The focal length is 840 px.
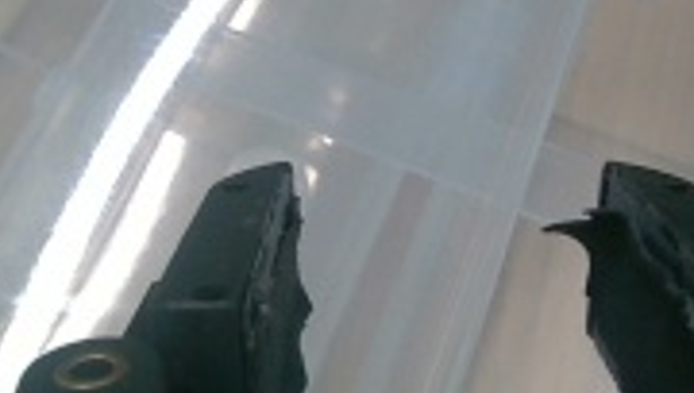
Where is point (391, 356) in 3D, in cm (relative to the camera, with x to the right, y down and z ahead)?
(1.6, 5.6, 29.1)

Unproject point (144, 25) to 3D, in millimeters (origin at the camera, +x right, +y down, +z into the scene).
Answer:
(-81, -69, 346)

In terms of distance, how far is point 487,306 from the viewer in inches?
11.85

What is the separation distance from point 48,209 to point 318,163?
0.329 feet

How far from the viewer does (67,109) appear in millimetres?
328

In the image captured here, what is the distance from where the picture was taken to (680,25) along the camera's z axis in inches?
14.23

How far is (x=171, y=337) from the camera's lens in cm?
8.0

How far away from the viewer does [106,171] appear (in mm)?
318

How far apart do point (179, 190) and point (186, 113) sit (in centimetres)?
3.4

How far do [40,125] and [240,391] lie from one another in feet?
0.885

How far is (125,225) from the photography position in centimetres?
30.8

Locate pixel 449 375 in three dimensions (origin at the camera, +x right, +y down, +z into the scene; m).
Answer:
(0.036, 0.063, 0.289)

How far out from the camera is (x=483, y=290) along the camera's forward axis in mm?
303

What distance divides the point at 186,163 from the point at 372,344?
0.322 ft

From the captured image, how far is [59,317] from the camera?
0.959ft

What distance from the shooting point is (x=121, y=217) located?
309 mm

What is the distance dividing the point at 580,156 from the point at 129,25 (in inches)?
7.43
